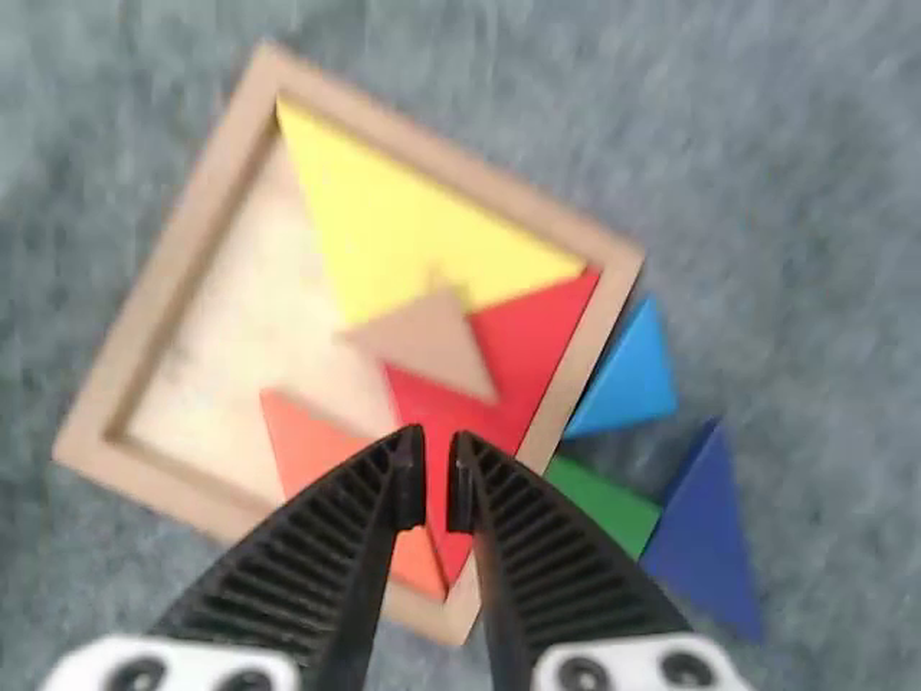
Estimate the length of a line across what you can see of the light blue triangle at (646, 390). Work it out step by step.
Physical span ≈ 2.5 cm
Endpoints: (601, 363), (675, 408)
Apparent span = √((675 - 601)² + (408 - 363)²) = 87 px
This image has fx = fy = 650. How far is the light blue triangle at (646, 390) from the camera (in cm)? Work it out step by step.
Depth = focal length · physical span / apparent span = 650 · 2.5 / 87 = 18.7 cm
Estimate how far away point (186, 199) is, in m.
0.181
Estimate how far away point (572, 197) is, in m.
0.198
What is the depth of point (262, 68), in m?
0.183
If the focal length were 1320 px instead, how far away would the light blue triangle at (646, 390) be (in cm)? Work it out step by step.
Depth = focal length · physical span / apparent span = 1320 · 2.5 / 87 = 37.9 cm
